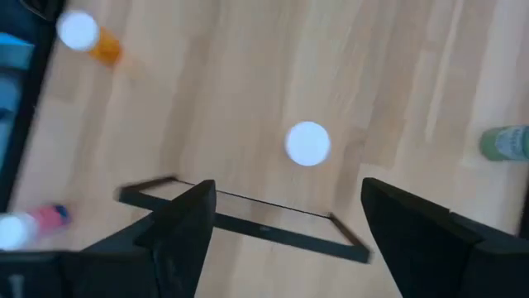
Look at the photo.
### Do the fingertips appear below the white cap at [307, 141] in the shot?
yes

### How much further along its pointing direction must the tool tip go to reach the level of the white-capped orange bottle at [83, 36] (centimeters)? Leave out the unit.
25.5

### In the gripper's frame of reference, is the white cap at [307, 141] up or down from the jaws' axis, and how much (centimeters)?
3.5 down

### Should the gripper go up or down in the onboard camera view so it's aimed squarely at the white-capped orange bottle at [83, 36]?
up

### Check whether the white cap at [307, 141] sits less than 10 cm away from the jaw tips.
no

